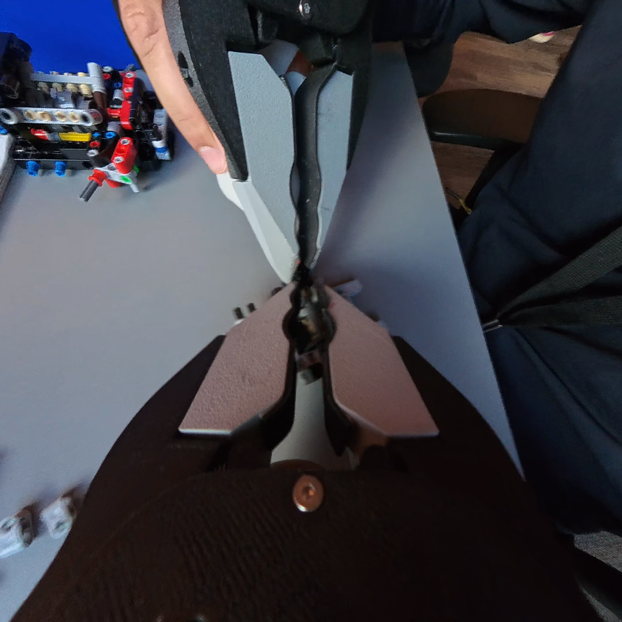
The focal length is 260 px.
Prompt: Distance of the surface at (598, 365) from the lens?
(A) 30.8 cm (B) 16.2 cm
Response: B

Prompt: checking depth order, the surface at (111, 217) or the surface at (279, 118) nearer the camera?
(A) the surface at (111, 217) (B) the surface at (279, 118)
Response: B

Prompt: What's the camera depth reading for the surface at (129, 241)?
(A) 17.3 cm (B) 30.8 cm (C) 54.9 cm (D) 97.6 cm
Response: A

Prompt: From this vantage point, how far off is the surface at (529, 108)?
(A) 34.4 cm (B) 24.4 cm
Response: A

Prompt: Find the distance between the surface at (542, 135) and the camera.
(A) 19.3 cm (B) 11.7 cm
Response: A

